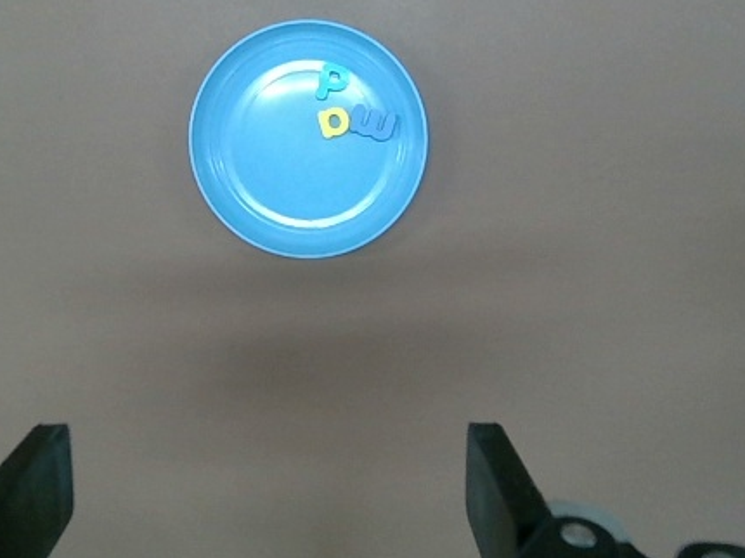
The left/right displacement of the blue plate near x=257, y=196 relative to the tool tip is 39 mm to the left.
Along the gripper's pointing direction, the blue plate near x=257, y=196 lies ahead of the fingertips by 416 mm.
For the arm to point straight at the blue plate near x=257, y=196, its up/down shift in the gripper's own frame is 15 mm up.
